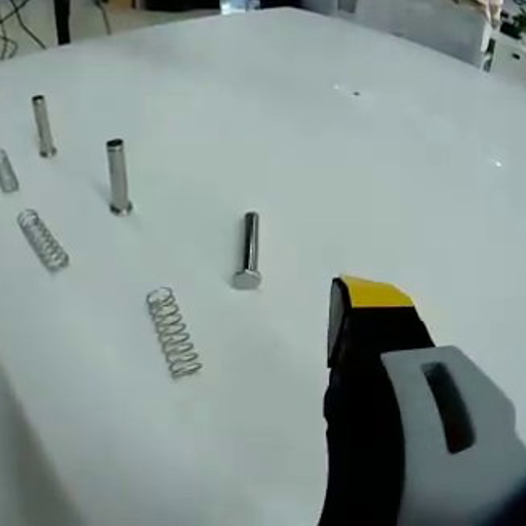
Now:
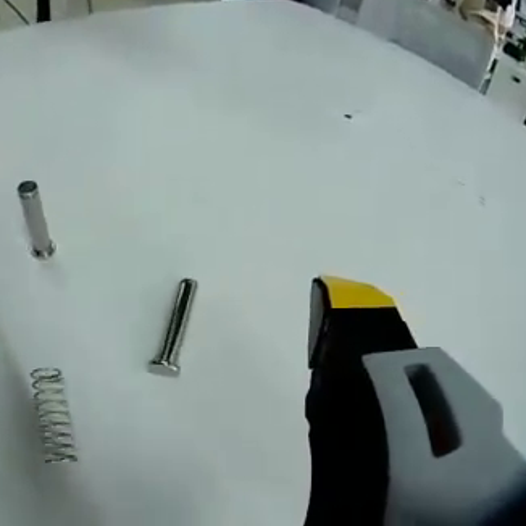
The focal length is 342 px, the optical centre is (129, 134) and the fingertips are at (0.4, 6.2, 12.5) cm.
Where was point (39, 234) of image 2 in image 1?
[120, 194]
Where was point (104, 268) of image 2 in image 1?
[177, 215]
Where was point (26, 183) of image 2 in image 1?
[114, 140]
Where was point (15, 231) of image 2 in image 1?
[93, 196]
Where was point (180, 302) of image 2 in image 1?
[248, 228]
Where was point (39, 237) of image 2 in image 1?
[119, 197]
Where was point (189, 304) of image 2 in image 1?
[255, 229]
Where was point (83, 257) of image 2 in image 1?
[157, 210]
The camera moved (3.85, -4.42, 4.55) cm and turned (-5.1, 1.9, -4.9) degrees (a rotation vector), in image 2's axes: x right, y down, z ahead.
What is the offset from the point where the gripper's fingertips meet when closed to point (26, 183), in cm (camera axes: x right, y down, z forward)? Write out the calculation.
Same point in image 1: (114, 140)
Lens distortion: small
Corrected for the turn = (114, 140) rotated by (5.1, -1.9, 4.9) degrees = (103, 108)
Disparity in x = 103 - 26 = 77 px
Pixels from centre = 103 - 129 = -26 px
Depth = (focal length * move right - pixels from centre * move ahead) / disparity = (342 * 3.85 - (-26) * 4.55) / 77 = (1316.7 - (-118.3)) / 77 = 1435 / 77 = 18.6 cm
Right of the camera ≈ -5.8 cm
Down from the camera ≈ 2.8 cm
From the fingertips = (right, down, depth) - fingertips = (-5.8, 2.8, 18.6) - (0.4, 6.2, 12.5) = (-6.2, -3.4, 6.1) cm
Is that point where the fingertips would close? no
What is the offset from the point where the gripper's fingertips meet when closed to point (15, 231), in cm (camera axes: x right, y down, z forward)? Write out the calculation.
Same point in image 1: (93, 196)
Lens distortion: too large to triangulate
Depth by eye ≈ 22.0 cm
Right of the camera ≈ -7.9 cm
Down from the camera ≈ 6.7 cm
From the fingertips = (right, down, depth) - fingertips = (-7.9, 6.7, 22.0) - (0.4, 6.2, 12.5) = (-8.3, 0.5, 9.5) cm
Is that point where the fingertips would close? no
